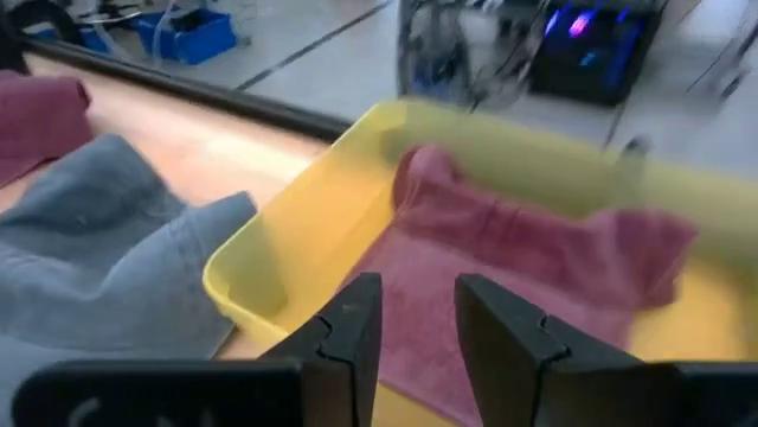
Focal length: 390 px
If the robot picked up the yellow bin seen at (282, 262), which horizontal direction would it need to carry it to reach the grey hat seen at (107, 243)? Return JSON. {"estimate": "left"}
left or right: which way does the yellow bin seen at (282, 262) go to reach the maroon hat seen at (45, 131)? Return JSON. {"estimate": "left"}
Would a robot that picked up the yellow bin seen at (282, 262) and carried it to the maroon hat seen at (45, 131) need to move it farther from the camera or closer to the camera? Return JSON. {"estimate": "farther"}
